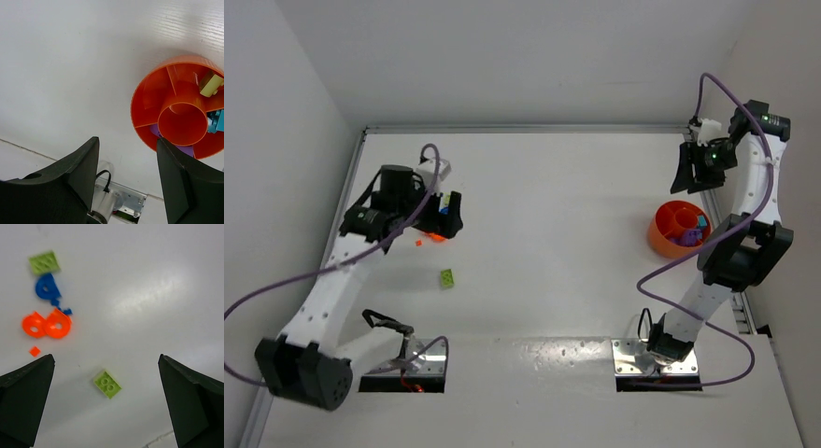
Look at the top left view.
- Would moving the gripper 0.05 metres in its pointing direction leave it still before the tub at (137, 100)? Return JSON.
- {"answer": true}
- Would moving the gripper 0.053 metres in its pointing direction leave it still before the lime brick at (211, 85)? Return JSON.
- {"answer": true}
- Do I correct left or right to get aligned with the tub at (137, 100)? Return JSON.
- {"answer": "right"}
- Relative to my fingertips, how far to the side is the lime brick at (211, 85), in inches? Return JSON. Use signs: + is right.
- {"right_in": 4.4}
